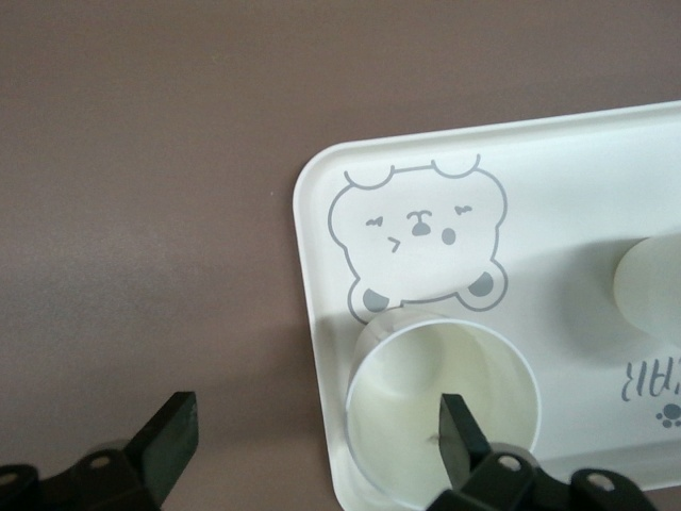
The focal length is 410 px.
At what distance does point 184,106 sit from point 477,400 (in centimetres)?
22.4

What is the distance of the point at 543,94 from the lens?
0.236 meters

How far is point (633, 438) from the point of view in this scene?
249mm

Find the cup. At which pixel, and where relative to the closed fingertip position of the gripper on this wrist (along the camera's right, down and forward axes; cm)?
(399,410), offset (4.2, 2.3, 7.0)

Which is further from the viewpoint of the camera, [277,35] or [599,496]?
[277,35]

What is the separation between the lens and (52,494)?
10.0cm

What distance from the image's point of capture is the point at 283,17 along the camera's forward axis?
0.751ft

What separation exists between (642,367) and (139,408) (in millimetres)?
300

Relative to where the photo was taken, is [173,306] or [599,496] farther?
[173,306]

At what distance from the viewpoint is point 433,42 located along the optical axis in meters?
0.233

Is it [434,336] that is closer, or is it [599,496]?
[599,496]

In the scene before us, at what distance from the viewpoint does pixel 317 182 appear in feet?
0.757

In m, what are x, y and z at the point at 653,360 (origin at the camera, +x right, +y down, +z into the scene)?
(0.187, 0.060, 0.247)

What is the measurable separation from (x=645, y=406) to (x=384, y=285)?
6.94 inches

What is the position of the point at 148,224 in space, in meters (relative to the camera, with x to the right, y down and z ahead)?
(-0.111, -0.020, 0.233)

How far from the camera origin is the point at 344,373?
9.35 inches

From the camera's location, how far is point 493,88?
23.5 cm

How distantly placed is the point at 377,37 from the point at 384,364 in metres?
0.186
